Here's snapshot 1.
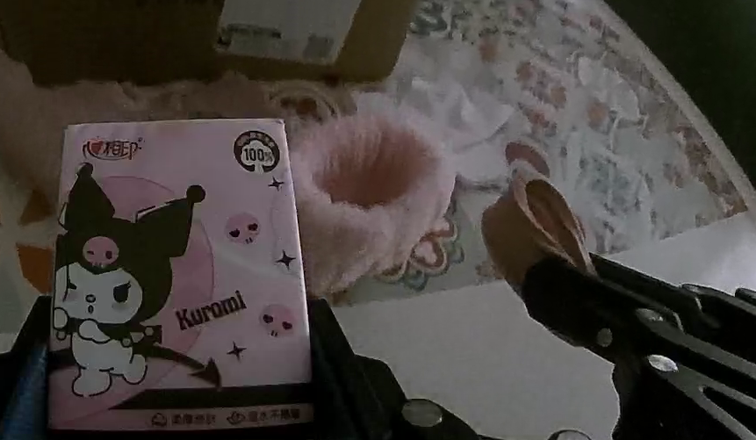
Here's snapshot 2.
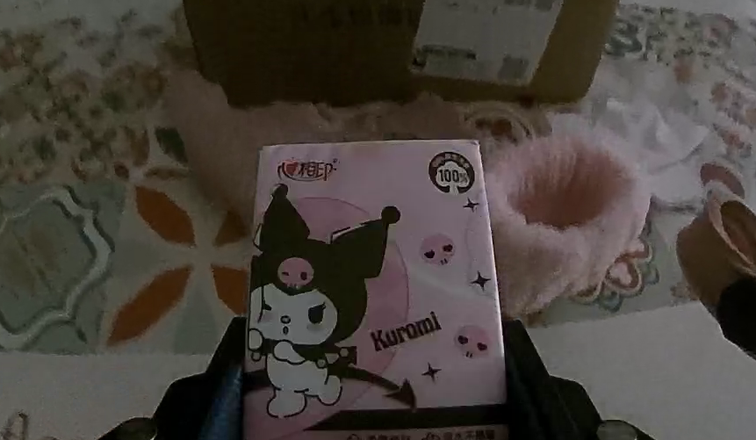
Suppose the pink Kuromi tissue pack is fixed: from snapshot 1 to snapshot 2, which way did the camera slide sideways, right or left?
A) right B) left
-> B)
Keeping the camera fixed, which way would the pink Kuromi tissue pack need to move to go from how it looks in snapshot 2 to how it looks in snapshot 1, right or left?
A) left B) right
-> A)
